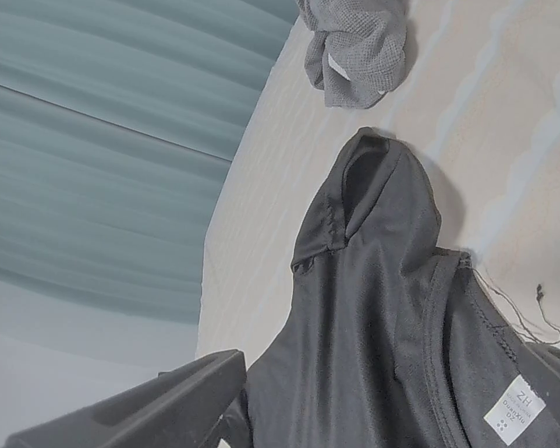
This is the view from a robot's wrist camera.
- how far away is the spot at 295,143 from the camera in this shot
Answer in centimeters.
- Around 50.8cm.
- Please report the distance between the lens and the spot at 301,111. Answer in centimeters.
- That's 53.3cm.
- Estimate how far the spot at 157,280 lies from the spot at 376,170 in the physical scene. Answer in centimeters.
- Estimated: 234.2cm.
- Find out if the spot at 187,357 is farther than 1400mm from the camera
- Yes
